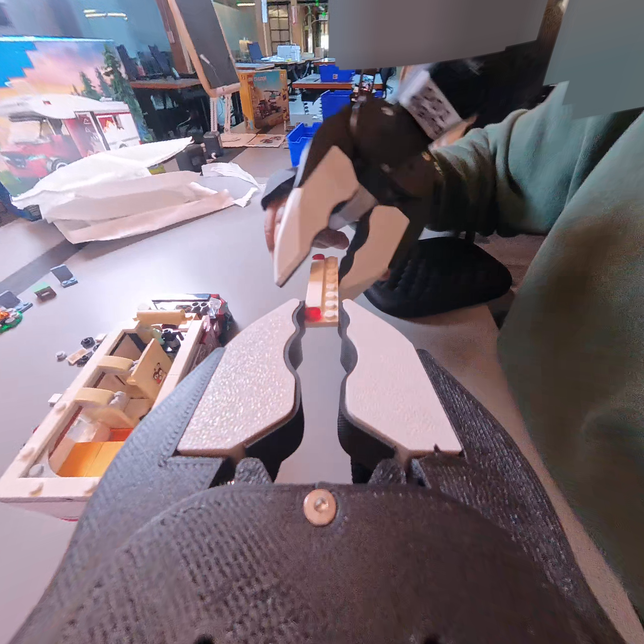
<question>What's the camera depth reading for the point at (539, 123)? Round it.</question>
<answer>~0.26 m</answer>
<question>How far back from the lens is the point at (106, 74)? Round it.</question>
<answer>~0.47 m</answer>
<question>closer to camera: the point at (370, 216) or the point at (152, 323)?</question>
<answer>The point at (370, 216)</answer>
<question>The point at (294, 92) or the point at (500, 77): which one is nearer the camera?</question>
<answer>The point at (500, 77)</answer>
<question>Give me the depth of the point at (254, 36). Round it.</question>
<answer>~4.99 m</answer>
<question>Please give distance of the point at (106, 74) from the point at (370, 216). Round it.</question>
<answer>~0.62 m</answer>
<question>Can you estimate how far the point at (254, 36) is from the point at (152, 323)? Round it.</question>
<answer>~7.20 m</answer>
